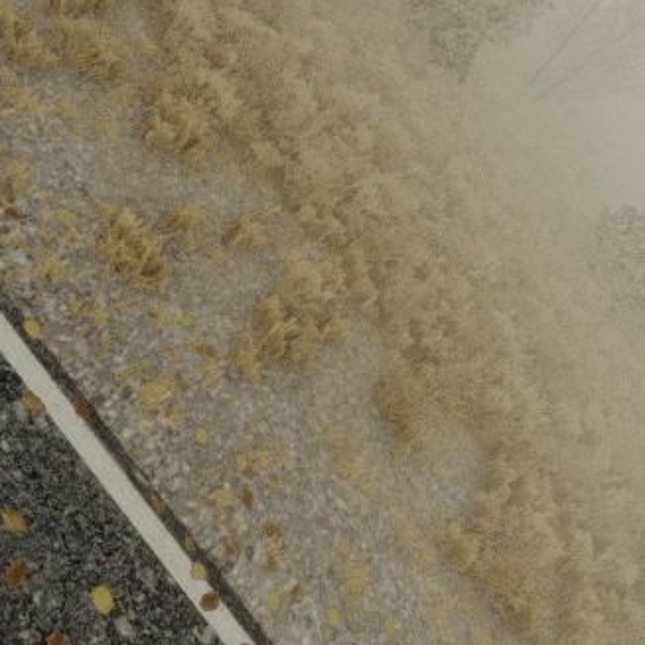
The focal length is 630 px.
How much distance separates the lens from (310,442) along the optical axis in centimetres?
595

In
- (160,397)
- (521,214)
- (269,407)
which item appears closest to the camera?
(160,397)

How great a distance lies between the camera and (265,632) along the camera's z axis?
485 cm

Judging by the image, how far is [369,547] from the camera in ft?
19.4

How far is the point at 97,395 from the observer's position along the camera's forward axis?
4.72 m

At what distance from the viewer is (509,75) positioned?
16.3m

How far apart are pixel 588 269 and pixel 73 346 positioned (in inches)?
437

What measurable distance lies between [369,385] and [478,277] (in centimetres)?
358

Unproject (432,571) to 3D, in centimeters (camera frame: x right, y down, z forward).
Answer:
(106, 225, 631)

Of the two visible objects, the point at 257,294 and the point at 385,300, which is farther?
the point at 385,300

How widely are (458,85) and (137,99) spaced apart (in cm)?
852

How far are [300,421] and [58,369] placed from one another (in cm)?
222

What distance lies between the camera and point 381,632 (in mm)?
5606

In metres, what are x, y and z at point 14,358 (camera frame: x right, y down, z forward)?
(-1.97, 0.19, 4.31)

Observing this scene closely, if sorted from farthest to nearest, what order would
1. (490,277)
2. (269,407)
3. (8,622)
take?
(490,277), (269,407), (8,622)

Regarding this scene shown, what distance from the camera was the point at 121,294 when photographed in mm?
5218

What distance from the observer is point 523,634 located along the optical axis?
21.3ft

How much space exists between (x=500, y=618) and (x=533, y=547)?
79 centimetres

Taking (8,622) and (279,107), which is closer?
(8,622)

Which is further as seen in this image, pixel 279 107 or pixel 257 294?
pixel 279 107

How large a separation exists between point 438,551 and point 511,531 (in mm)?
1166

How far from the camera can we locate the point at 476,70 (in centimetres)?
1492

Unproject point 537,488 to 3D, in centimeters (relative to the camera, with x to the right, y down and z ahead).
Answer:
(273, 201, 822)
